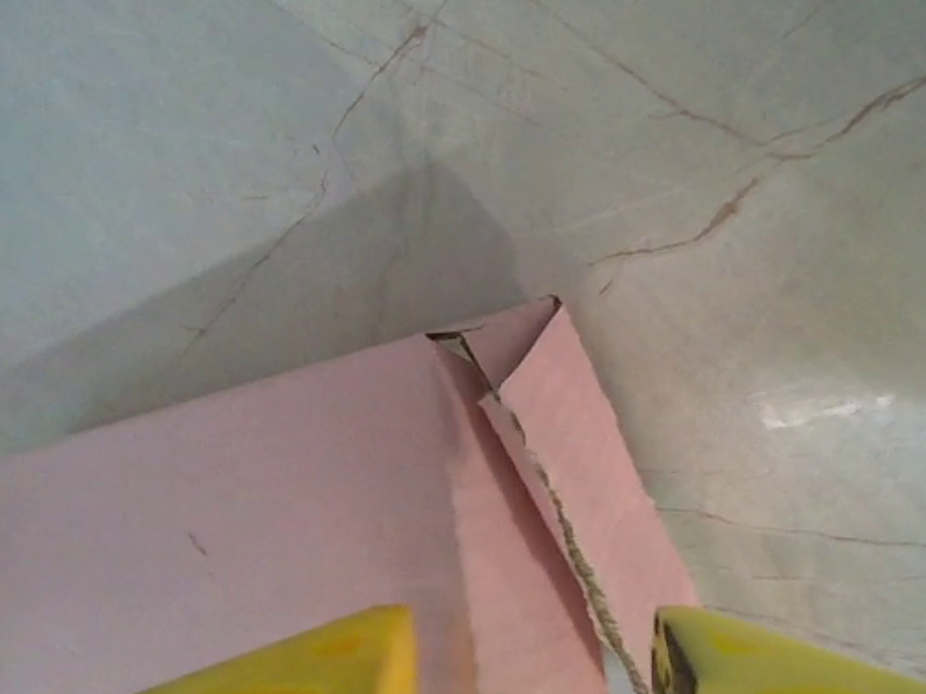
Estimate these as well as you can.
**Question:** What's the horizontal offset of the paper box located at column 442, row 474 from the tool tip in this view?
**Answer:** Left: 0.014 m.

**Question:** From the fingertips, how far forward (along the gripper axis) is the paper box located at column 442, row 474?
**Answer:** About 0.028 m.

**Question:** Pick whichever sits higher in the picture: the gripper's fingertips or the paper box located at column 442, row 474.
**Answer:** The paper box located at column 442, row 474.

